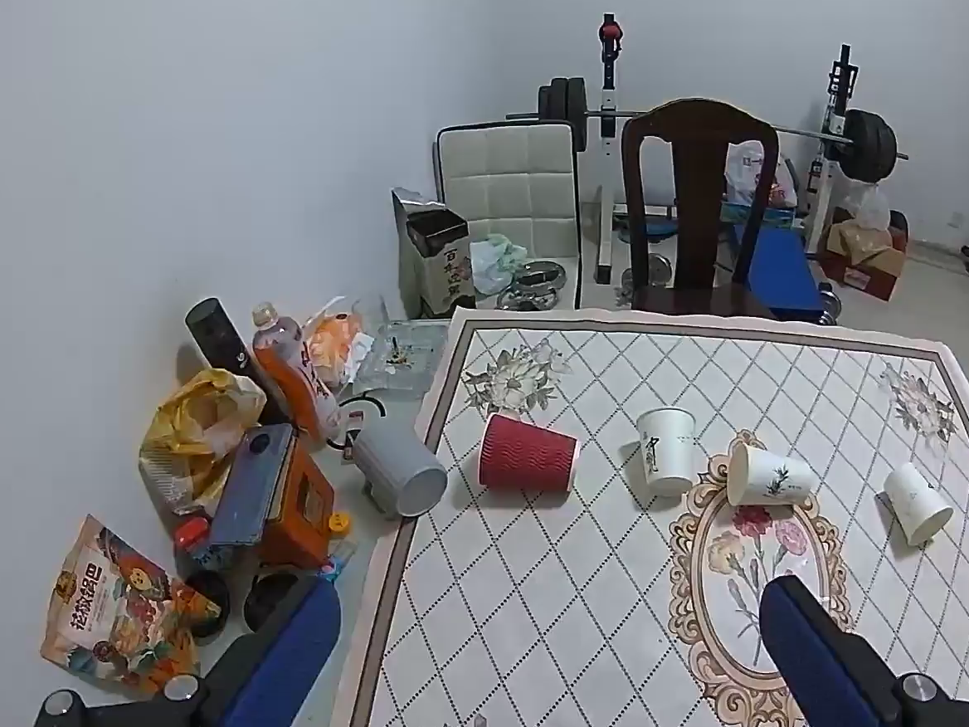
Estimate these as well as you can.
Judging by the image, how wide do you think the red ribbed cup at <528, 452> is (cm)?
Around 10.3 cm
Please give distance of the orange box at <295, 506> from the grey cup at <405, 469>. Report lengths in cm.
Around 13.3 cm
